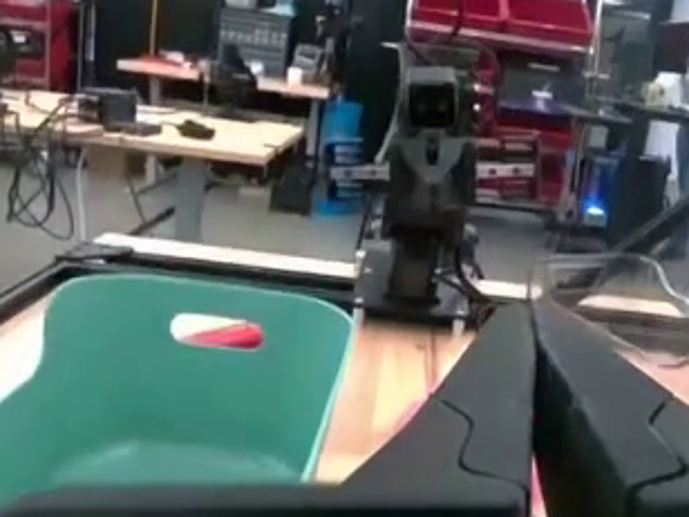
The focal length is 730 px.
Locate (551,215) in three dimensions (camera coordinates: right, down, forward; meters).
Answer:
(1.312, -0.268, 4.433)

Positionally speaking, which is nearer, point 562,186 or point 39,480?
point 39,480

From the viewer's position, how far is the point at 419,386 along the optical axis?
64.9cm

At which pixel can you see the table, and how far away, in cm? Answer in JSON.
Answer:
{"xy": [607, 108], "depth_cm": 397.3}

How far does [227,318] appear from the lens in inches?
19.98

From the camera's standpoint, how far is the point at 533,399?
0.258 ft

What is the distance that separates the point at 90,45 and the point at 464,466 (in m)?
5.18

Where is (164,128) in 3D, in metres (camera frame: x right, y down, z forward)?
(-0.527, -0.394, 2.278)

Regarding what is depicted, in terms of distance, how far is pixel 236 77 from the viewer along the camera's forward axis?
264.4 cm

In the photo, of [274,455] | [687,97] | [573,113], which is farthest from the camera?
[573,113]

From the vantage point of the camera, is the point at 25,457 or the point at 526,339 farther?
the point at 25,457

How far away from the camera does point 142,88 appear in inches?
185.12

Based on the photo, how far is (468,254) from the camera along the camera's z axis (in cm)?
91.0

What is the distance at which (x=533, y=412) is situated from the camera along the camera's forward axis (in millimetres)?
78

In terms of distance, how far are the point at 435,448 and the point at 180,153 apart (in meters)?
2.11

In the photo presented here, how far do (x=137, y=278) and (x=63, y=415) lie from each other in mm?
91

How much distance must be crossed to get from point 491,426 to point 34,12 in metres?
5.03

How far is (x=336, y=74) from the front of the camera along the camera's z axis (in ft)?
15.71
